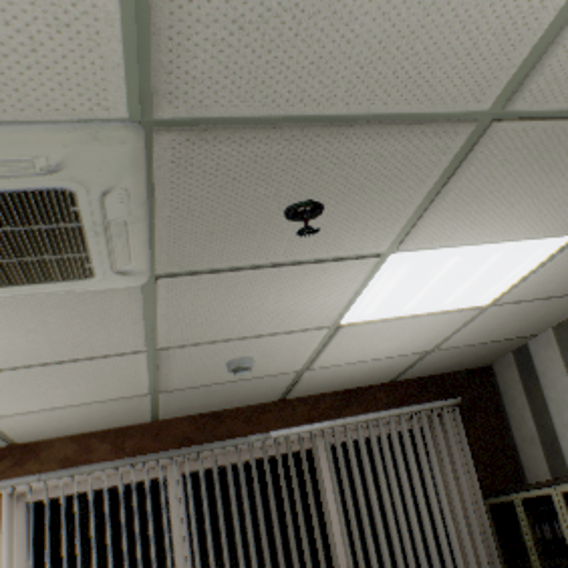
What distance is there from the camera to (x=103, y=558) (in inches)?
200

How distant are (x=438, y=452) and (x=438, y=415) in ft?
1.34

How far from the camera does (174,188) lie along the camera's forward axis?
1.96m

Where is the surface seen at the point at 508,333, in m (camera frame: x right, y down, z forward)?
(1.71, 0.36, 4.74)

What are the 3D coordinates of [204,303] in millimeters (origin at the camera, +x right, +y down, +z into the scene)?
(-339, 76, 2948)

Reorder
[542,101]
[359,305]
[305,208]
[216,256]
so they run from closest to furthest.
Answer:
[542,101] → [305,208] → [216,256] → [359,305]

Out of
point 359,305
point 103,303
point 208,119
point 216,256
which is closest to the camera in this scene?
point 208,119

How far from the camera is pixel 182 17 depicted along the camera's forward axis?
4.34ft

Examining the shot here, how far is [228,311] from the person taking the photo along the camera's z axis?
3111 millimetres

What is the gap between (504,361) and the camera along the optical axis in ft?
18.5

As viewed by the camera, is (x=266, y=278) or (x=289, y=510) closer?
(x=266, y=278)

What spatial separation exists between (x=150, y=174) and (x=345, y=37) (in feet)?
2.40

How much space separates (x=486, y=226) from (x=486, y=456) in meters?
3.56

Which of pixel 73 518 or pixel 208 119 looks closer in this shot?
pixel 208 119

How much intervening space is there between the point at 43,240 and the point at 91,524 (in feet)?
11.3

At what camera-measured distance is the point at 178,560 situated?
508 centimetres

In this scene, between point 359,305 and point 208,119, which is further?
point 359,305

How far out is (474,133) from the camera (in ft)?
6.43

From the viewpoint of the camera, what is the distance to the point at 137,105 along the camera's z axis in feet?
5.23

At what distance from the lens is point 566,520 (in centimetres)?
408

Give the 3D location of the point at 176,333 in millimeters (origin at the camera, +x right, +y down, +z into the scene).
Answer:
(-513, 232, 3284)

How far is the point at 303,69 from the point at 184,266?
1.17m

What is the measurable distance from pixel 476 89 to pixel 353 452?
4.07 meters
